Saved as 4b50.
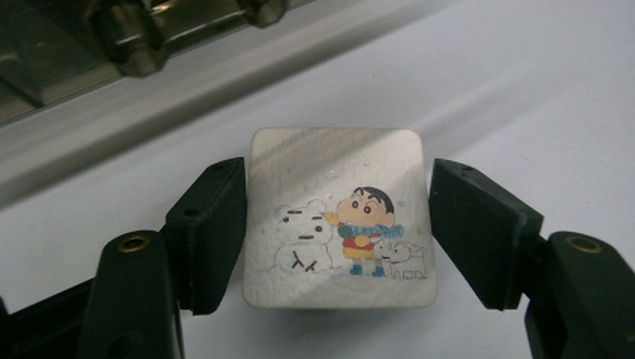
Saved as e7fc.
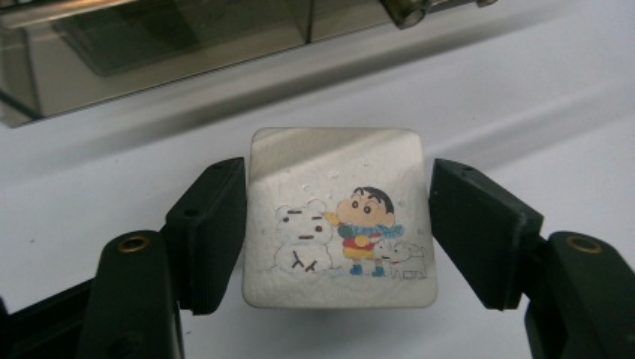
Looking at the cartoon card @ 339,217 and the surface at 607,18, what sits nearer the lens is the cartoon card @ 339,217.
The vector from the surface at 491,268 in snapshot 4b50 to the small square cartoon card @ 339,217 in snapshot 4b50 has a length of 40mm.
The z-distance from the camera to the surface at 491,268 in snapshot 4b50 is 77mm.
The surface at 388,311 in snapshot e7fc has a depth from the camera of 135mm.
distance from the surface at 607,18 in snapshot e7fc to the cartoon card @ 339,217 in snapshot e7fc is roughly 226mm
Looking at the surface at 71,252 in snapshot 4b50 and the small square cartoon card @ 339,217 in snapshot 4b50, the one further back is the surface at 71,252 in snapshot 4b50.
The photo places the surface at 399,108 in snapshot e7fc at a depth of 166mm.
